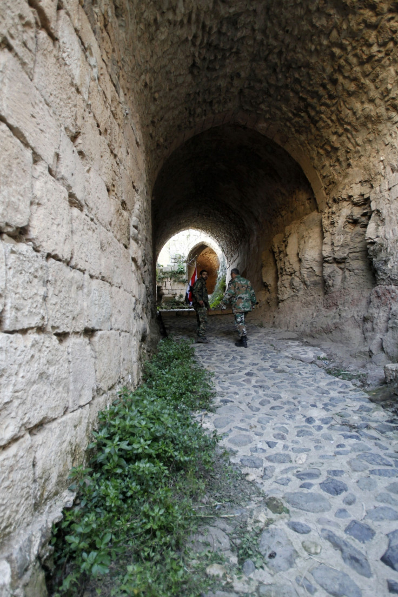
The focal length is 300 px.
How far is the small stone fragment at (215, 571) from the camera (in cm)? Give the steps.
Edges: (205, 570), (226, 570)
Physical size ~ 10.0 cm
Size in the image = 226 - 205 = 21 px
Depth = focal length * physical size / size in the image = 300 * 10.0 / 21 = 142.9 cm
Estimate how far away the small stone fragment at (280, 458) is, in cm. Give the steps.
Edges: (265, 458), (291, 458)
Physical size ~ 21.1 cm
Size in the image = 291 - 265 = 26 px
Depth = focal length * physical size / size in the image = 300 * 21.1 / 26 = 243.5 cm
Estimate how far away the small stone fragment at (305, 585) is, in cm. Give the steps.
Edges: (296, 576), (315, 591)
Physical size ~ 11.2 cm
Size in the image = sqrt((315 - 296)**2 + (591 - 576)**2) = 24 px
Depth = focal length * physical size / size in the image = 300 * 11.2 / 24 = 140.0 cm
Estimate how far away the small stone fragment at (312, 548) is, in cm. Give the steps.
Edges: (302, 546), (321, 546)
Physical size ~ 10.0 cm
Size in the image = 321 - 302 = 19 px
Depth = focal length * physical size / size in the image = 300 * 10.0 / 19 = 157.9 cm
